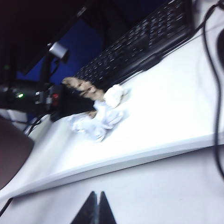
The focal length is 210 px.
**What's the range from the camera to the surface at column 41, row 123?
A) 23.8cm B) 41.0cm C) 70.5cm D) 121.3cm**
C

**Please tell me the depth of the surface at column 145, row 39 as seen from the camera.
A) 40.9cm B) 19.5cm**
A

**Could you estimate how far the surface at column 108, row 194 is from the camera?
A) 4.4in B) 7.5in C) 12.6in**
C

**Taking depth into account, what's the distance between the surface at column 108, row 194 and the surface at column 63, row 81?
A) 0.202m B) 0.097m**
A

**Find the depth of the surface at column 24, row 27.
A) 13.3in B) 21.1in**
B

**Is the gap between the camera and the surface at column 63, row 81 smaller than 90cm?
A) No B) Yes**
B

